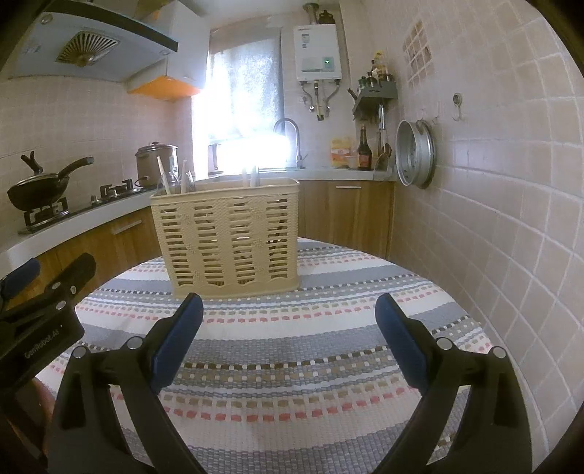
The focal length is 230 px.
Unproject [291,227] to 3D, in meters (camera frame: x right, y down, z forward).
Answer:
(-0.001, -0.011, 0.277)

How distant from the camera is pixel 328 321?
248 millimetres

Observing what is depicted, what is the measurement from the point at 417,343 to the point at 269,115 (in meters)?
1.902

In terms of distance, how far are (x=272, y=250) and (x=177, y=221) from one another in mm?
124

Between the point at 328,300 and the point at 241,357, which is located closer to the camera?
the point at 241,357

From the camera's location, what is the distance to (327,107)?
1.542 m

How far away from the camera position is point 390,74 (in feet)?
2.918

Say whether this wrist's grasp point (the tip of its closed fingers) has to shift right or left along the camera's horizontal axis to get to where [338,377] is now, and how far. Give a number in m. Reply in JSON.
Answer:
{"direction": "right", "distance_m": 0.042}

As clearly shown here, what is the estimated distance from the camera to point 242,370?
0.599 feet

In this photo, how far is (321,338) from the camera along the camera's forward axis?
0.225 m

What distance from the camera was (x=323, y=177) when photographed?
1.214m

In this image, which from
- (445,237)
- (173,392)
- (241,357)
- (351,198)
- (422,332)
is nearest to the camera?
(422,332)

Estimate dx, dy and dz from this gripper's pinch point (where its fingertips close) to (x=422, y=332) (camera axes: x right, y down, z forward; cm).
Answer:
(4.9, 0.0, -5.9)

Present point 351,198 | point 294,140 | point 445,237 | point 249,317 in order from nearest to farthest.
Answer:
point 249,317
point 445,237
point 351,198
point 294,140

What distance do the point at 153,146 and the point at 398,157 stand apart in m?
1.299

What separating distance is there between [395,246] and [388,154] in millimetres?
507

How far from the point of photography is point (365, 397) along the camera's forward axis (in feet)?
0.488

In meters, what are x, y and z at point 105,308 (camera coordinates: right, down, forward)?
(-0.281, 0.108, 0.238)

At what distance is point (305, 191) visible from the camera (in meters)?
1.254

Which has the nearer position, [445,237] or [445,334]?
[445,334]

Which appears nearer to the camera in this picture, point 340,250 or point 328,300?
point 328,300

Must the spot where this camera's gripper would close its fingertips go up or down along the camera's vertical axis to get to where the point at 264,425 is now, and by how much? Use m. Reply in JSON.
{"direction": "down", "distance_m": 0.111}

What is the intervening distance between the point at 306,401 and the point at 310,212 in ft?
3.874

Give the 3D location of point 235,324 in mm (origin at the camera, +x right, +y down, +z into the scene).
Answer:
(-66, 103, 245)

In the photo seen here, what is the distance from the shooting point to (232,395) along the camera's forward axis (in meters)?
0.154

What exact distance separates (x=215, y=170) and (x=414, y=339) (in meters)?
1.743

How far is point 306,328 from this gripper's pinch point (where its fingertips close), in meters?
0.130
